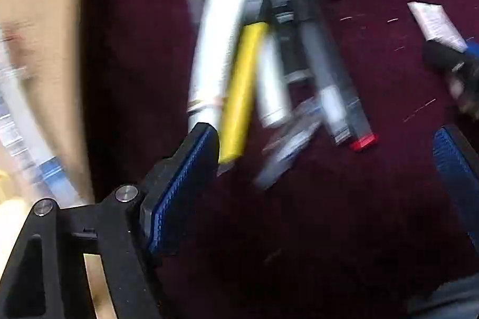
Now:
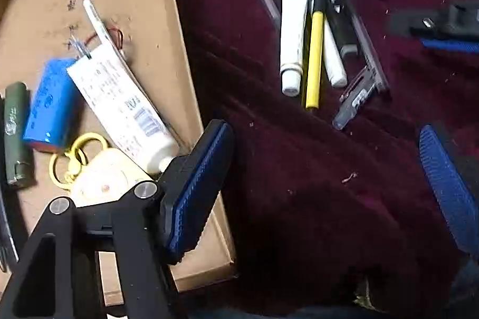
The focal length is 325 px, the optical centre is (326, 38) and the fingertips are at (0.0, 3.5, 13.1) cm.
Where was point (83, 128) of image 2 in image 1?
out of view
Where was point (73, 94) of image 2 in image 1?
out of view
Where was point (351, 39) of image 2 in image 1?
[295, 62]
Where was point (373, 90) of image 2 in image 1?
[315, 133]
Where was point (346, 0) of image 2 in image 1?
[298, 3]
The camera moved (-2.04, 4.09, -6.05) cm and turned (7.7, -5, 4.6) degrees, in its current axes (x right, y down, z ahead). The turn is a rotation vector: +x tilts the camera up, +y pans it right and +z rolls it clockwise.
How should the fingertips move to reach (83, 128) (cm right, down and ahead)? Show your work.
In image 1: out of view, so can't triangulate
Depth ≈ 16.2 cm
Right of the camera ≈ -15.9 cm
Down from the camera ≈ 5.8 cm
Offset = (right, down, depth) - fingertips = (-15.9, 5.8, 16.2) - (0.0, 3.5, 13.1) = (-15.9, 2.3, 3.1) cm
Between the fingers? no
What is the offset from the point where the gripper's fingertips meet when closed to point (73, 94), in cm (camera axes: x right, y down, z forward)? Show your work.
In image 1: out of view, so can't triangulate
Depth ≈ 16.5 cm
Right of the camera ≈ -16.8 cm
Down from the camera ≈ 3.7 cm
Offset = (right, down, depth) - fingertips = (-16.8, 3.7, 16.5) - (0.0, 3.5, 13.1) = (-16.8, 0.2, 3.4) cm
Between the fingers? no
